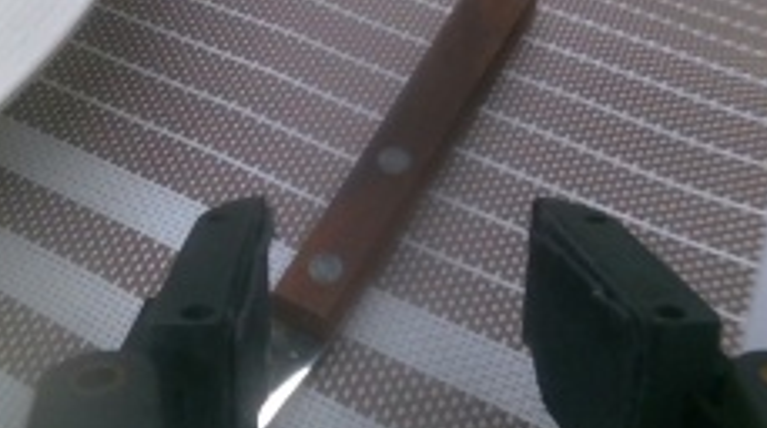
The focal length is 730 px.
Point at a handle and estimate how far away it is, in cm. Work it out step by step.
Location: (346, 249)
Edge pixels: (376, 136), (432, 172)
Size in the image = √((432 − 376)² + (172 − 136)²) = 67 px
True size ≈ 1.3 cm
Depth = focal length × true size / size in the image = 730 × 1.3 / 67 = 14.2 cm
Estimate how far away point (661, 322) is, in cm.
6.8
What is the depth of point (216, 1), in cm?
17.7
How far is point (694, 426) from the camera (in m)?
0.068
